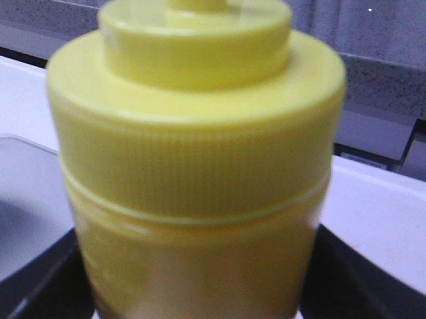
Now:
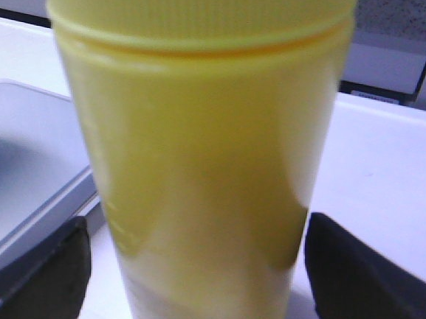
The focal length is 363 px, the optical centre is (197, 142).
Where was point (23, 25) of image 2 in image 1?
[28, 67]
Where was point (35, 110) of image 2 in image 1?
[37, 169]
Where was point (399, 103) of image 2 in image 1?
[387, 168]
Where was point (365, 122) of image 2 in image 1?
[353, 187]
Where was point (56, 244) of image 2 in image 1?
on the gripper
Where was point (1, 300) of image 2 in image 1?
on the gripper
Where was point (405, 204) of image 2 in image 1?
hidden
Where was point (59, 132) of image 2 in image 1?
[59, 194]
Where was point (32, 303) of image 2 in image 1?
on the gripper
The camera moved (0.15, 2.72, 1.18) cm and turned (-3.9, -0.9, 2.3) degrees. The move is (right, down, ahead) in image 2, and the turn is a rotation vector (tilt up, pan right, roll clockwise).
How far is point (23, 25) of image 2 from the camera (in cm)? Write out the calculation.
Same point in image 1: (28, 67)
Lens distortion: small
Corrected for the turn = (28, 67) rotated by (3.9, 0.9, -2.3) degrees = (29, 48)
Disparity in y = 48 - 25 = 23 px
Pixels from centre = 48 - 142 = -94 px
Depth = (focal length * move down - pixels from centre * move ahead) / disparity = (363 * 2.72 - (-94) * 1.18) / 23 = (987.36 - (-110.92)) / 23 = 1098.28 / 23 = 47.8 cm
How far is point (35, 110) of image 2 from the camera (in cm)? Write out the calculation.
Same point in image 1: (37, 169)
Lens distortion: small
Corrected for the turn = (37, 169) rotated by (3.9, 0.9, -2.3) degrees = (45, 150)
Disparity in y = 150 - 110 = 40 px
Pixels from centre = 150 - 142 = 8 px
Depth = (focal length * move down - pixels from centre * move ahead) / disparity = (363 * 2.72 - 8 * 1.18) / 40 = (987.36 - 9.44) / 40 = 977.92 / 40 = 24.4 cm
